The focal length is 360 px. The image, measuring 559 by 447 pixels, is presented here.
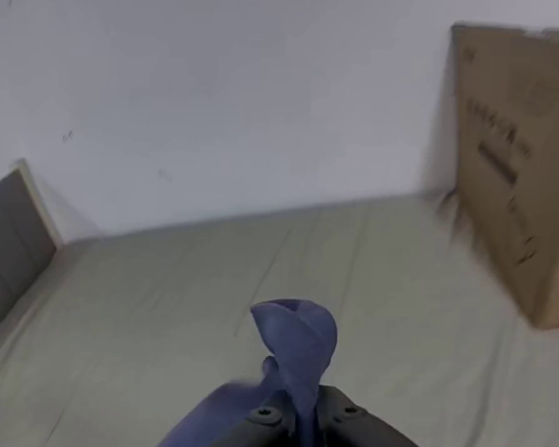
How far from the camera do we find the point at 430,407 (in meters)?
0.458

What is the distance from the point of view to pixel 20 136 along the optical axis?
3.628ft

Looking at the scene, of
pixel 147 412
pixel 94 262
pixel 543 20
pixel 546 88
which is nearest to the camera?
pixel 546 88

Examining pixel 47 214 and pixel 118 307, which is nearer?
pixel 118 307

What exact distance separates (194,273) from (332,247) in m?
0.350

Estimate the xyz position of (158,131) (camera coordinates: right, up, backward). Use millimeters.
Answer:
(-375, 283, -1041)

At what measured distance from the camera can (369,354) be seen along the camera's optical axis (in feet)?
1.874

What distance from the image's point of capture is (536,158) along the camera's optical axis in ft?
1.608

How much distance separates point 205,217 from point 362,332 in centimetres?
72.2

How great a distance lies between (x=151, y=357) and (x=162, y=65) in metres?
0.773

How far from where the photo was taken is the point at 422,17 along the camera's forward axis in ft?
2.538

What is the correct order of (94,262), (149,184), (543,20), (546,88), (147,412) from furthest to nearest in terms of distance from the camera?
(149,184) > (94,262) > (543,20) > (147,412) > (546,88)

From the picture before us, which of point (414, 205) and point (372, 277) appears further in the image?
point (414, 205)

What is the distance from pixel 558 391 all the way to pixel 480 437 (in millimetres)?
163

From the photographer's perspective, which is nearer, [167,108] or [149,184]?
[167,108]

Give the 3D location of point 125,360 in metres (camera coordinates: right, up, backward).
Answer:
(-0.316, -0.273, -0.648)

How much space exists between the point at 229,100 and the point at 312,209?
0.399 m

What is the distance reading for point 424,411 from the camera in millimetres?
455

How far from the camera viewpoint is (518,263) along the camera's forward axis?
1.925 ft

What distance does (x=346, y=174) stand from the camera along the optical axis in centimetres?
103.0

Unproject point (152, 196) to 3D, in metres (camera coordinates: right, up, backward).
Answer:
(-0.433, 0.093, -1.166)

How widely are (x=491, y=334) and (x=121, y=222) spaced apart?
3.980 feet

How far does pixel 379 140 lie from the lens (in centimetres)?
96.3
